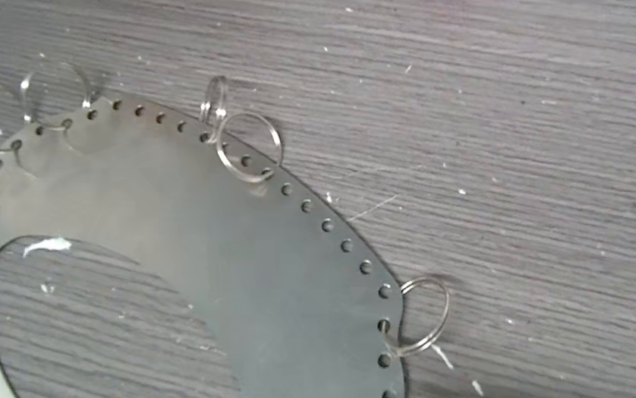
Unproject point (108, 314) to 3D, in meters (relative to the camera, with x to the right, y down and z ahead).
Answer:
(-0.064, 0.035, 0.179)

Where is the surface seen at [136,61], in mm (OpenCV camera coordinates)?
(-68, -50, 221)

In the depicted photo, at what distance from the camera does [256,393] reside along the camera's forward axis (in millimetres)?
156

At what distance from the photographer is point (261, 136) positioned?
0.633 ft

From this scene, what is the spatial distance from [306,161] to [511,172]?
2.81 inches

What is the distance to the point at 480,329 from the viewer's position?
0.146m

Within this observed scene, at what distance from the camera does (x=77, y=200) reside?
0.657 feet

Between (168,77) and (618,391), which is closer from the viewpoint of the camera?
(618,391)

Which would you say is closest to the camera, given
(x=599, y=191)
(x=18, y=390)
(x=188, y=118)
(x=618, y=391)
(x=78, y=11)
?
(x=618, y=391)

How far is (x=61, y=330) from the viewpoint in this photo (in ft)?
0.594

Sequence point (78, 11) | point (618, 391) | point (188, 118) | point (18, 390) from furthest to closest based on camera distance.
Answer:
point (78, 11), point (188, 118), point (18, 390), point (618, 391)

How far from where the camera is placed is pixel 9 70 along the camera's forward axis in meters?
0.234

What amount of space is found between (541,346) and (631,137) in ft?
0.248

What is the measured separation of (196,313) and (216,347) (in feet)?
0.043

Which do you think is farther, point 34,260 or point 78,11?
point 78,11

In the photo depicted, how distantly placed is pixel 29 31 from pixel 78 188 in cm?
7.9

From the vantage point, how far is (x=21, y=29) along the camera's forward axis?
0.242 m

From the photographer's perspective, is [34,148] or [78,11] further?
[78,11]

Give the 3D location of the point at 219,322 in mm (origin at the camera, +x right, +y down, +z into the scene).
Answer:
(-29, 37, 168)

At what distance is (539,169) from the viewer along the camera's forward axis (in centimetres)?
16.1

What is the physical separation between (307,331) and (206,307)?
34 millimetres

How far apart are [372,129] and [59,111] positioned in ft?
0.396

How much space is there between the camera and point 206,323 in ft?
0.556
